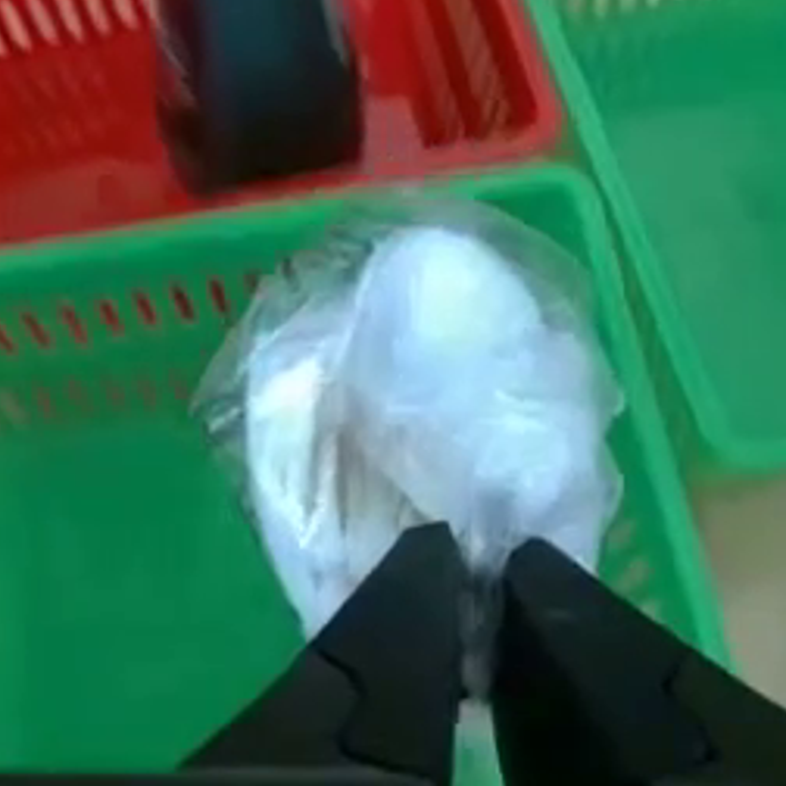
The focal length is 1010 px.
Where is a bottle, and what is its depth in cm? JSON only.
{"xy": [260, 70], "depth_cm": 18.3}
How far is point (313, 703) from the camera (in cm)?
6.7
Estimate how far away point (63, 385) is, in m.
0.208
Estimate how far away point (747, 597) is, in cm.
20.4
